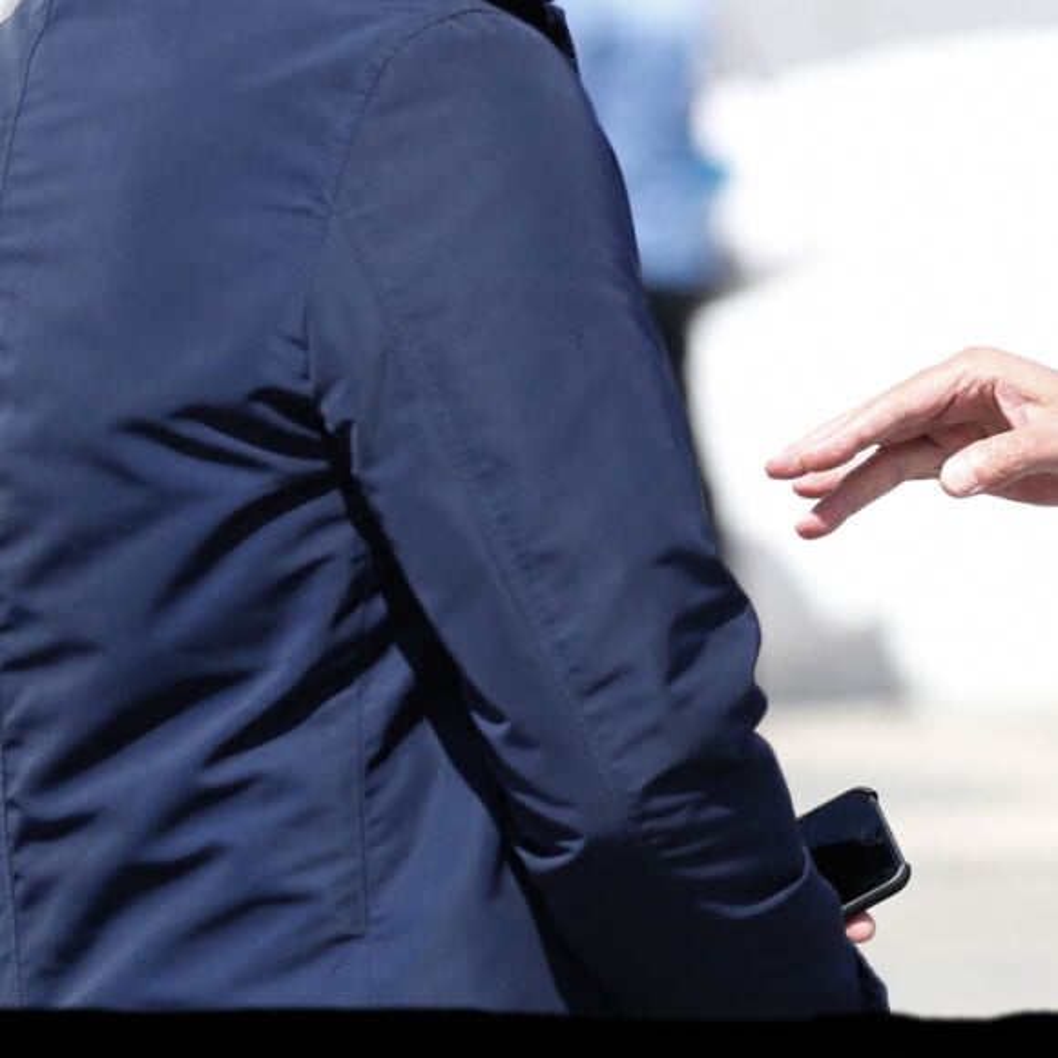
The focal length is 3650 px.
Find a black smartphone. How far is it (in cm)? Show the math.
Pixel: (856, 849)
Opposite edges: (832, 798), (880, 900)
Apparent size = √((880 - 832)² + (900 - 798)²) = 113 px
Actual size ≈ 7.2 cm
Distance from the camera = focal length × actual size / apparent size = 3650 × 7.2 / 113 = 232.6 cm
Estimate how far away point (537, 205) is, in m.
2.012
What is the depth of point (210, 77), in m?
2.055
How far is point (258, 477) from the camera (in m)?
2.039
